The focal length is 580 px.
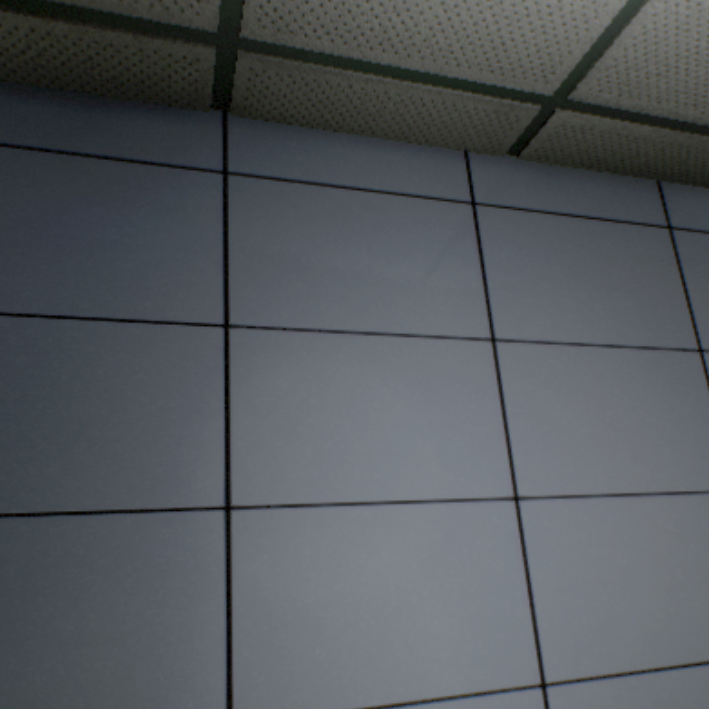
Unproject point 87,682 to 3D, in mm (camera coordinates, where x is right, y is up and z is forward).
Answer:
(-577, -710, 1190)

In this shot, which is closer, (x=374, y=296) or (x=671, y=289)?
(x=374, y=296)

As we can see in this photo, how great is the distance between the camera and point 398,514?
1.53 metres

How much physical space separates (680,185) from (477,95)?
1024 millimetres

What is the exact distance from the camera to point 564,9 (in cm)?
158

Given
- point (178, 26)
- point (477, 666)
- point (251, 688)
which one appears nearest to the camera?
point (251, 688)

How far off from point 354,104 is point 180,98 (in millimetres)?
514

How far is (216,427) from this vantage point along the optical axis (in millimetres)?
1469

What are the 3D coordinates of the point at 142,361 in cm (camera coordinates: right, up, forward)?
(-54, -2, 147)

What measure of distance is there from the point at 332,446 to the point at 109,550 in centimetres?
60

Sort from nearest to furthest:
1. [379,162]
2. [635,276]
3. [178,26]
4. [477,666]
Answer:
[477,666]
[178,26]
[379,162]
[635,276]

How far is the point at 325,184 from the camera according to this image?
1.84 meters

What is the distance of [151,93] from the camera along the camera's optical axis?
1.72 meters

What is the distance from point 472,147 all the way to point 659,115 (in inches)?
23.4

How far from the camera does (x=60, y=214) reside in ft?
5.08

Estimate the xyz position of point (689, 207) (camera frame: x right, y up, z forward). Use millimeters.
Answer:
(1281, 553, 2304)

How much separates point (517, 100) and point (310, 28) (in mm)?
696

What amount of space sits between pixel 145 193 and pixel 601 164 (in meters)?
1.59

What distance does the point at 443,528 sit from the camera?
1.55 meters

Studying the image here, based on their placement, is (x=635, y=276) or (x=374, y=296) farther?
(x=635, y=276)

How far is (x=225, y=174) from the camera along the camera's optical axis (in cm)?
174

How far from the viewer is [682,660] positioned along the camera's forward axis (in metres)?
1.62
